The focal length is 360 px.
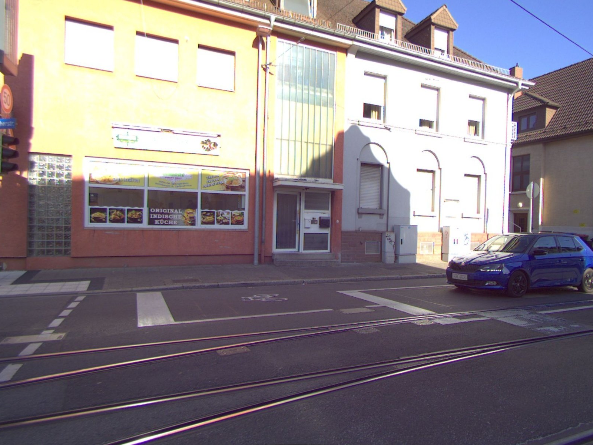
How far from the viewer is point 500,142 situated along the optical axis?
16307mm

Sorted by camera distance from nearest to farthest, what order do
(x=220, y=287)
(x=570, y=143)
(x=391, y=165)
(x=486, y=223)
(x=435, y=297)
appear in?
(x=435, y=297)
(x=220, y=287)
(x=391, y=165)
(x=486, y=223)
(x=570, y=143)

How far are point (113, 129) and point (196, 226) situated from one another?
11.2ft

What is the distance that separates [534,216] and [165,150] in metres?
23.3

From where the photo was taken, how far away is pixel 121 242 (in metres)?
10.2

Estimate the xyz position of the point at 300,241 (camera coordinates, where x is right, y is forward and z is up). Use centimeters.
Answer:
(14, 1254, -62)

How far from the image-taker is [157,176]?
10.6 meters

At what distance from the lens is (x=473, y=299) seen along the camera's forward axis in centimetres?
733

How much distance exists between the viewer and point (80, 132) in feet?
31.9

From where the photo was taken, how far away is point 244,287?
27.7 feet

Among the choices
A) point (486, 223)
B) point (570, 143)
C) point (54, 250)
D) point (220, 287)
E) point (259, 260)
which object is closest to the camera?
point (220, 287)

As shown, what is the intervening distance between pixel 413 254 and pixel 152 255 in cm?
942

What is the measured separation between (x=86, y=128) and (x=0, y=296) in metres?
4.70

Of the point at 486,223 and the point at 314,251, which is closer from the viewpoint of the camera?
the point at 314,251

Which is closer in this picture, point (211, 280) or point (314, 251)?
point (211, 280)

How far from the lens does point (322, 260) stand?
1225 cm

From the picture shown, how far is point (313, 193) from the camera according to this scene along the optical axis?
46.2ft

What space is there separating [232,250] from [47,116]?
596cm

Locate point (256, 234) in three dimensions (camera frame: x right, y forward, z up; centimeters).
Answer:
(-128, 1171, -38)

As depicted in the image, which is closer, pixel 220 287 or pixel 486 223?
pixel 220 287

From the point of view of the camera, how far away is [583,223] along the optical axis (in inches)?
836

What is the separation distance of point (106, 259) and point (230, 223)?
361 cm

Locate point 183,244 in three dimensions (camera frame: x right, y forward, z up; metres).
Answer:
(-3.38, 10.88, -0.64)
